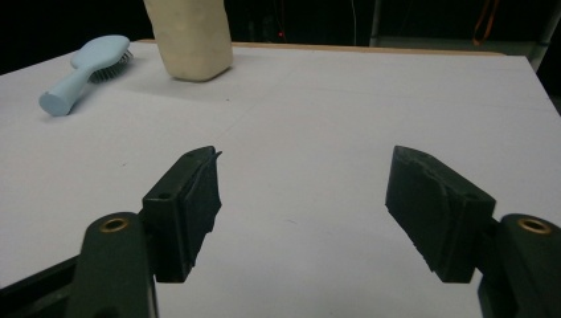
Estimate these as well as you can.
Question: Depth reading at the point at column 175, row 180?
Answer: 3.0 inches or so.

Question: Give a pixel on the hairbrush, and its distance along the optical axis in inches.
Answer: column 85, row 70, 15.4 inches

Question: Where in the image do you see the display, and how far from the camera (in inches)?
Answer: I don't see any display in this image.

